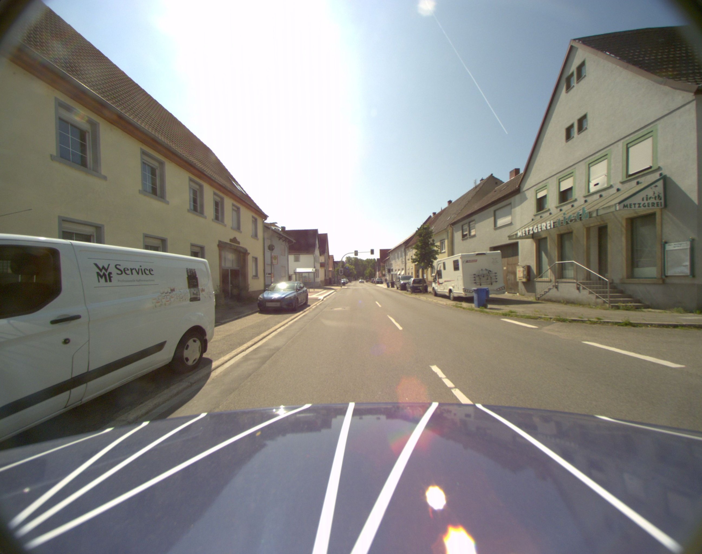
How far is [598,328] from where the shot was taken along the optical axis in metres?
7.02

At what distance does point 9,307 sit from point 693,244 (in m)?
14.9

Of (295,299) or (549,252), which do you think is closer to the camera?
(295,299)

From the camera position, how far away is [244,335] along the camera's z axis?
7.37 metres

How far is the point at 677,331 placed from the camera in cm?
627

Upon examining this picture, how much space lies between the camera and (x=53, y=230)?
6117 millimetres

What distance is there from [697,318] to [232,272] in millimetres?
19758

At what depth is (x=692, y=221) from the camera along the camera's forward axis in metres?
7.69

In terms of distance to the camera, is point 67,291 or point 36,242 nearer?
point 67,291

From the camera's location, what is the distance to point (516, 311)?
420 inches

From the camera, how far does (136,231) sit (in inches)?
332

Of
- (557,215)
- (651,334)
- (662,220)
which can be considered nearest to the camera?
(651,334)

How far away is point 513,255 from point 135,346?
67.3 feet

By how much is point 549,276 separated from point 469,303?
3.95 metres

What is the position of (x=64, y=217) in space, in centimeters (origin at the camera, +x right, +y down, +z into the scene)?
(-742, -161, 636)

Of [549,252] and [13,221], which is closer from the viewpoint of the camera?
[13,221]

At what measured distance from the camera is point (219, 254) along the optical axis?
1344cm

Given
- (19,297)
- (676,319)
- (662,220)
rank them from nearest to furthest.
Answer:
1. (19,297)
2. (676,319)
3. (662,220)

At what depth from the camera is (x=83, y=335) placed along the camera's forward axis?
2.47m

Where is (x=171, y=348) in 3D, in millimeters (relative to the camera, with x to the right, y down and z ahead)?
(-2682, 1017, 3661)

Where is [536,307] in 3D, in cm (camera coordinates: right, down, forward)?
(856, 129, 1147)

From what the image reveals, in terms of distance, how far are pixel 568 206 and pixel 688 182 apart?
4.64 meters

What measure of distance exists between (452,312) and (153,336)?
1098 cm
